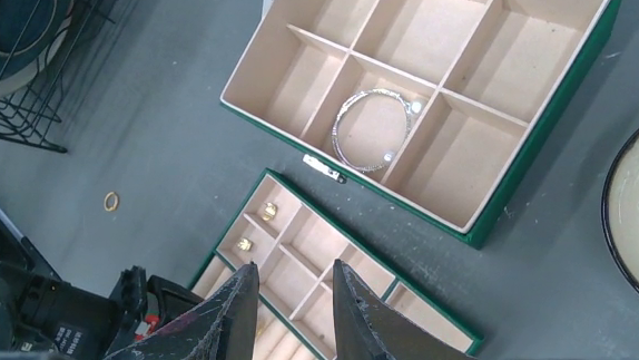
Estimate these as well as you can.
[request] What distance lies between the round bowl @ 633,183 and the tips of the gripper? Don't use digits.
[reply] Twenty centimetres.
